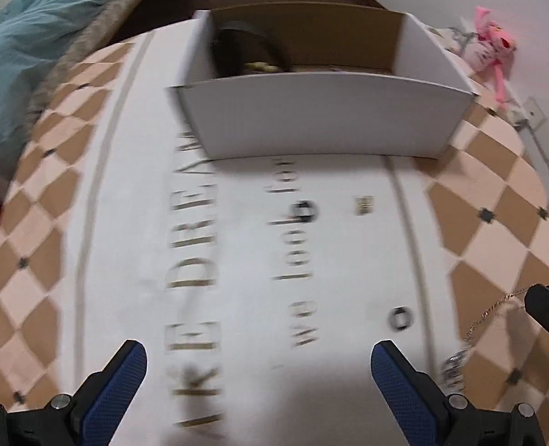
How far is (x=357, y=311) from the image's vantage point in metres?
0.14

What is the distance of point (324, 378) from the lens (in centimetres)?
13.0

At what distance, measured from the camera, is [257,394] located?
0.13 m

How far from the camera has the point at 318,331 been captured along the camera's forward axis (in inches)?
5.57

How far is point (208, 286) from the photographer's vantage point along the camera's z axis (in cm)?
15.4

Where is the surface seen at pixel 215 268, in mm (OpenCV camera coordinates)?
(-34, 26, 159)

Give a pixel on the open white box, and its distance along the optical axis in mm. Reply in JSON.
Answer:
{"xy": [323, 125], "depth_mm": 162}

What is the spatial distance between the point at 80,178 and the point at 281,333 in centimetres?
20.6

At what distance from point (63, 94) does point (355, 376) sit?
441 mm

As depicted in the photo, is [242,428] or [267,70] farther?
[267,70]

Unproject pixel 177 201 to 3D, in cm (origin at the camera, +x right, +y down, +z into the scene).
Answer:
(-6.5, -1.5, 17.9)

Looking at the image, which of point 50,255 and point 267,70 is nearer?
point 50,255

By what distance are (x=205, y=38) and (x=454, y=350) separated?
26.9cm

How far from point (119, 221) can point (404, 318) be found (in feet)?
0.64

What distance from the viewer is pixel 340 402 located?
124mm

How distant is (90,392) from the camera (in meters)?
0.06

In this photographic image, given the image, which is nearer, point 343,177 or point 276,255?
point 276,255

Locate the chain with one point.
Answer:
[488,311]

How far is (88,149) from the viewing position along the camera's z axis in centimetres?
21.2
